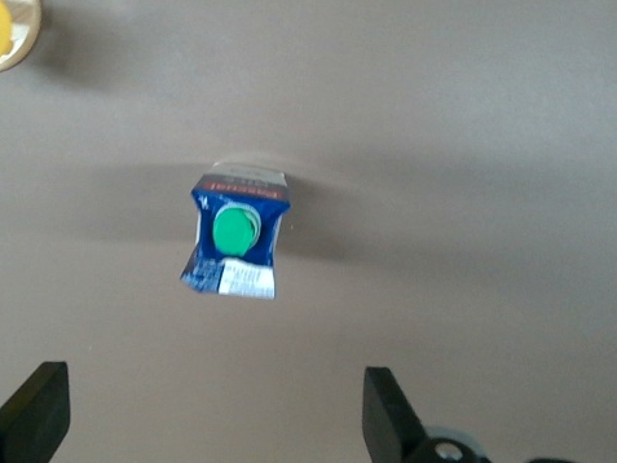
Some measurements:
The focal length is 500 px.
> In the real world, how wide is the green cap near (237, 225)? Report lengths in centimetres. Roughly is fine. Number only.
3
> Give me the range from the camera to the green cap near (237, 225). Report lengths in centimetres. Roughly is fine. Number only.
34
